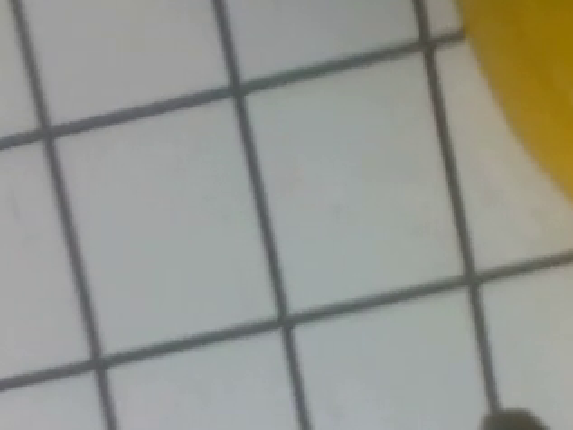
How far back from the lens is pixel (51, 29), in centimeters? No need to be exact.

~23 cm

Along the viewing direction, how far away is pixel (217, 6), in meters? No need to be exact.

~0.23 m

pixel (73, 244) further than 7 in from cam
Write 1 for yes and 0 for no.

1

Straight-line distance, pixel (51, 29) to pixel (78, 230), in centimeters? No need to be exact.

~4 cm

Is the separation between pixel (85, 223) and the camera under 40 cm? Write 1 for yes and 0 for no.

1

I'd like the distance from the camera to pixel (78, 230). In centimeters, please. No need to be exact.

~23 cm

